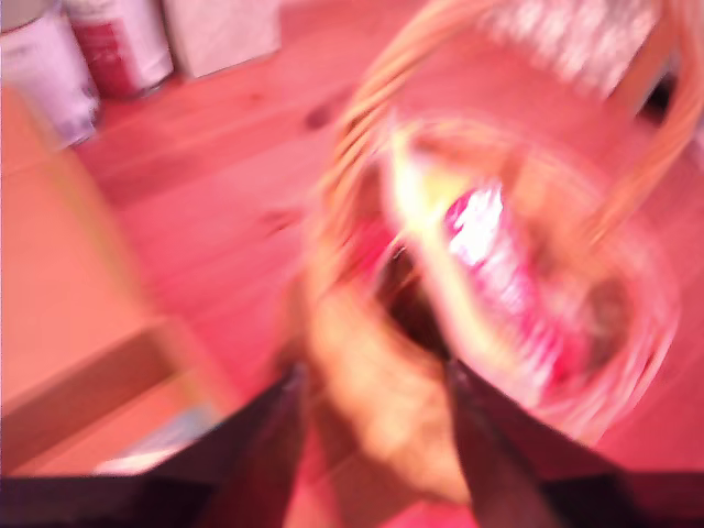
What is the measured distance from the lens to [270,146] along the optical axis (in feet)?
1.594

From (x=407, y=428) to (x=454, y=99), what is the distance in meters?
0.412

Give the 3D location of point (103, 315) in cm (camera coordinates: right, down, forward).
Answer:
(-15.1, 2.7, 29.6)

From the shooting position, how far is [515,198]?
0.342m

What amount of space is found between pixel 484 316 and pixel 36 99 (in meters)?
0.424

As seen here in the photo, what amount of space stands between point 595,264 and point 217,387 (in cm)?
25.3

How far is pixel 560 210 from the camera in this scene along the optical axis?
1.026 feet

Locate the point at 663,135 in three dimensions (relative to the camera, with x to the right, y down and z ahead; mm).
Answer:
(142, -62, 233)

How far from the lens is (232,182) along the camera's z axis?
45.4cm

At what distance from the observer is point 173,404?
0.329m

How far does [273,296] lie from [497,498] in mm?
305

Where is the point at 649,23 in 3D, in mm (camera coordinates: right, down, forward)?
(299, -255, 514)

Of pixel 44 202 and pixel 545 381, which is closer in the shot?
pixel 545 381

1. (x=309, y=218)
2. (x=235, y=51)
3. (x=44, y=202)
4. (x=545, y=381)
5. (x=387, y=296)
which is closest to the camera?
(x=545, y=381)

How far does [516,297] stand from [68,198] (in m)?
0.314

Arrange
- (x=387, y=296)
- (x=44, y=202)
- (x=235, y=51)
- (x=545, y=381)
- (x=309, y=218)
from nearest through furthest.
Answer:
1. (x=545, y=381)
2. (x=387, y=296)
3. (x=44, y=202)
4. (x=309, y=218)
5. (x=235, y=51)

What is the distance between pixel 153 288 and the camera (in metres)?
0.384

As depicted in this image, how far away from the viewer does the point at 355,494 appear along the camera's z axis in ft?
0.998

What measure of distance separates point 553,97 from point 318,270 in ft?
1.446

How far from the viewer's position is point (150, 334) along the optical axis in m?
0.293

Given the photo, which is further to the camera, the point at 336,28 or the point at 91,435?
the point at 336,28

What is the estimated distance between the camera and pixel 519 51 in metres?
0.617

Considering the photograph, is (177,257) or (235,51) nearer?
(177,257)
